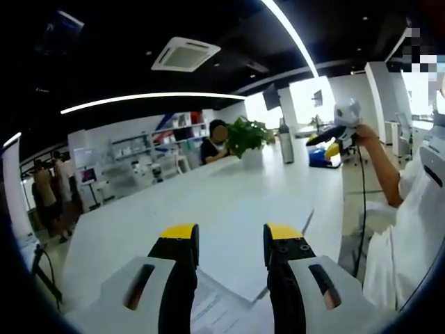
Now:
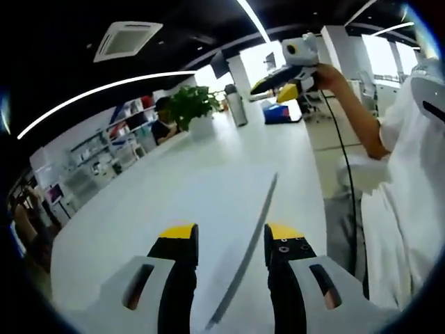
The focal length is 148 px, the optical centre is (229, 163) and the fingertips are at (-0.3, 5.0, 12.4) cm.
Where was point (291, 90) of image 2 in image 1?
[335, 148]
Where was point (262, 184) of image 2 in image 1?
[301, 216]
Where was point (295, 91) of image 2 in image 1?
[337, 149]
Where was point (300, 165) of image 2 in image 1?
[331, 207]
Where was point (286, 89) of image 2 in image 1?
[331, 147]
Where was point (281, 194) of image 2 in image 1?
[311, 229]
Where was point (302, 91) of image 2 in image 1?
[343, 148]
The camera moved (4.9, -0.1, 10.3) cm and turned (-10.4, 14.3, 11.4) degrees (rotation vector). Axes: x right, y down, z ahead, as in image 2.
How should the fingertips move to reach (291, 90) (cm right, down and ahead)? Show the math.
Match in image 1: (335, 148)
Lens distortion: too large to triangulate
Depth ≈ 22.2 cm
Right of the camera ≈ 11.1 cm
Down from the camera ≈ -13.1 cm
Offset = (right, down, depth) - fingertips = (11.1, -13.1, 22.2) - (-0.3, 5.0, 12.4) = (11.4, -18.1, 9.8) cm
Would the fingertips close on that exact spot? no
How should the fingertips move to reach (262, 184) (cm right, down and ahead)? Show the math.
Match in image 1: (301, 216)
Lens distortion: too large to triangulate
Depth ≈ 27.5 cm
Right of the camera ≈ 6.3 cm
Down from the camera ≈ 4.0 cm
Offset = (right, down, depth) - fingertips = (6.3, 4.0, 27.5) - (-0.3, 5.0, 12.4) = (6.6, -1.0, 15.1) cm
Would the fingertips close on that exact spot? no
